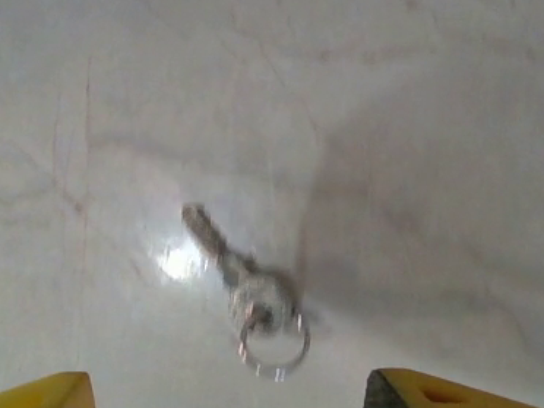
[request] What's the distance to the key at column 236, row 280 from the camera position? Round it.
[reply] Somewhere near 13 cm.
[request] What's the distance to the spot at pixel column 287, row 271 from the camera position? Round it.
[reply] Somewhere near 13 cm.
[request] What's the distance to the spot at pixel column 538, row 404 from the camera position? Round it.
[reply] Somewhere near 12 cm.
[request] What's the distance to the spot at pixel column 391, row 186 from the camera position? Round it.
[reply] Somewhere near 12 cm.
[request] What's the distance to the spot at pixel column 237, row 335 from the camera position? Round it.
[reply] Somewhere near 14 cm.
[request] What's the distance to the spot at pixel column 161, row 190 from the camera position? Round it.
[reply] Somewhere near 13 cm.
